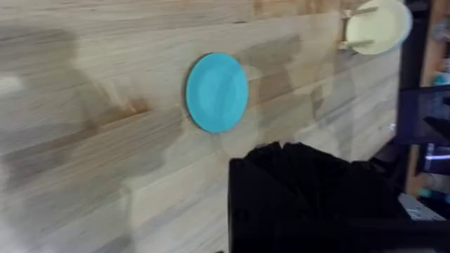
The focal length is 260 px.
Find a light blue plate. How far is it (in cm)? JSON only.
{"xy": [216, 85], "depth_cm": 37.5}
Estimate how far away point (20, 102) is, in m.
0.236
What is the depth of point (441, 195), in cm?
197.7
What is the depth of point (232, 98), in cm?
39.8
